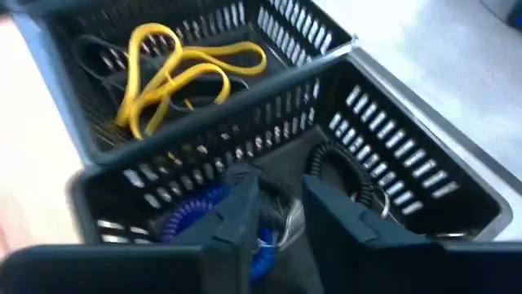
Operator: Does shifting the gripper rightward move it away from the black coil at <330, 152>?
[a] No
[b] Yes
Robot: [a] No
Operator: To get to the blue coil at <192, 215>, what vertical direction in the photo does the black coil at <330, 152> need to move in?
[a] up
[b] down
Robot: [b] down
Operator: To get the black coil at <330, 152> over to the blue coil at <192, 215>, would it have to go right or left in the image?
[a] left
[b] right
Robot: [a] left
